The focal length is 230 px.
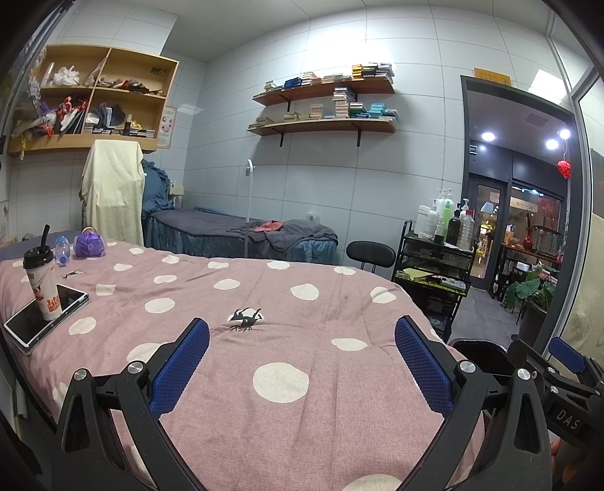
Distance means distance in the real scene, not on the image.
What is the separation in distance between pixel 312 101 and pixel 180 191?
1.981m

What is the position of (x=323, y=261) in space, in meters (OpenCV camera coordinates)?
(0.115, 0.048, 1.326)

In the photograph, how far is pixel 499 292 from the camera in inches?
115.08

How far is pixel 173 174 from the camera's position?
2.594m

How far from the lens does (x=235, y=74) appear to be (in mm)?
2049

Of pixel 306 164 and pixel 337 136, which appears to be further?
pixel 306 164

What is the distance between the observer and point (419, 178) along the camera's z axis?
1.287 m

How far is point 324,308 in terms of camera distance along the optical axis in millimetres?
510

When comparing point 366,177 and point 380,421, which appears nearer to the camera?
point 380,421

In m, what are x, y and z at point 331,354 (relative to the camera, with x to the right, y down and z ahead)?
(0.041, 0.148, 0.315)

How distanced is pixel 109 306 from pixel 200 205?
2440 millimetres

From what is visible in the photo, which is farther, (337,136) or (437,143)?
(337,136)

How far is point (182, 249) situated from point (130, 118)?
1235 millimetres

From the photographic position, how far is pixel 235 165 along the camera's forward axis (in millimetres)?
2154

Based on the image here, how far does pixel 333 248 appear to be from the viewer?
140.5 centimetres

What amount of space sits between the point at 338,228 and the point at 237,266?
107.3 cm

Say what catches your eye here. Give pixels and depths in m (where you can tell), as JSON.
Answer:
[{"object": "black scrap", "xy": [245, 319], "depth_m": 0.400}, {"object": "tablet", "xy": [22, 325]}, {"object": "cup", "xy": [42, 282]}, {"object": "pink dotted bed", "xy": [302, 381], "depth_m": 0.251}]

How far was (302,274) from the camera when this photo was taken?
65.4 cm
